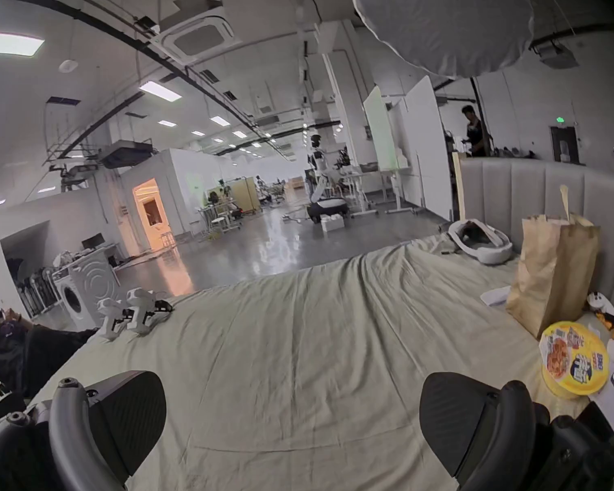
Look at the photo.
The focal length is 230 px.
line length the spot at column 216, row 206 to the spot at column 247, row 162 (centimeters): 185
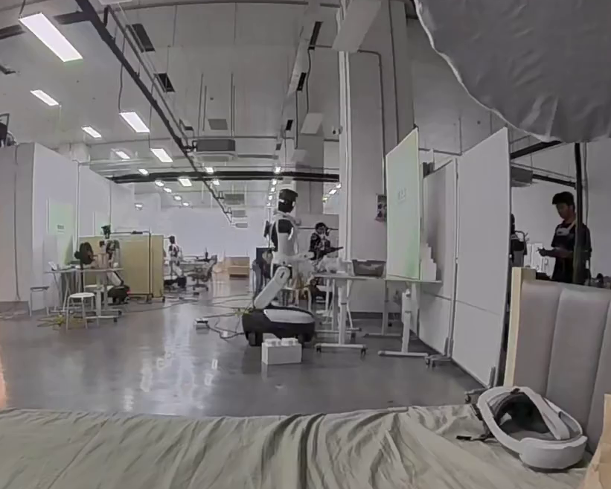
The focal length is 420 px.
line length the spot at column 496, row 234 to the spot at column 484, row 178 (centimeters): 47
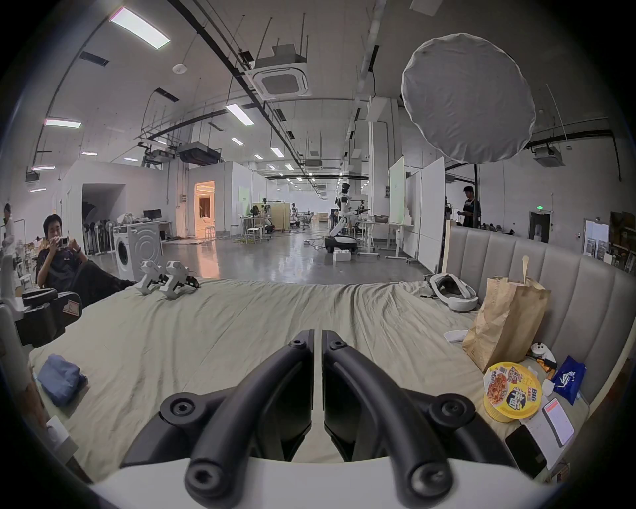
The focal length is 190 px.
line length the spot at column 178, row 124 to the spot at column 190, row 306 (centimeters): 619
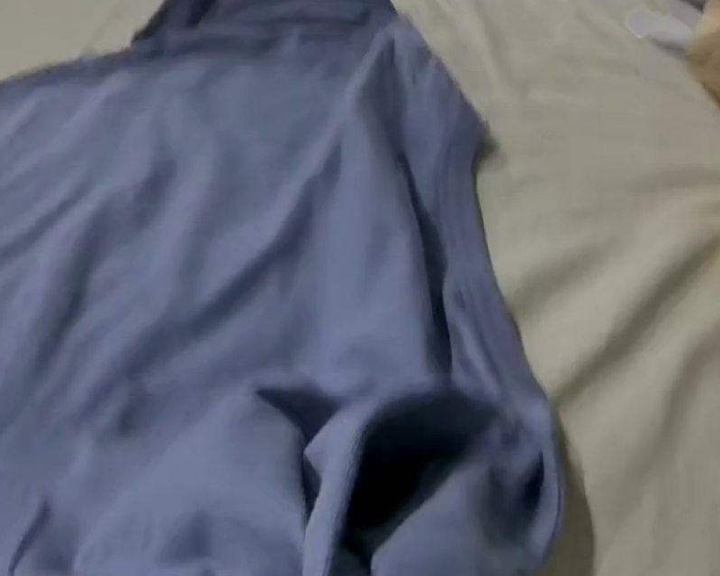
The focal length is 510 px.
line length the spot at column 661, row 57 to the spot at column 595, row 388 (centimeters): 38
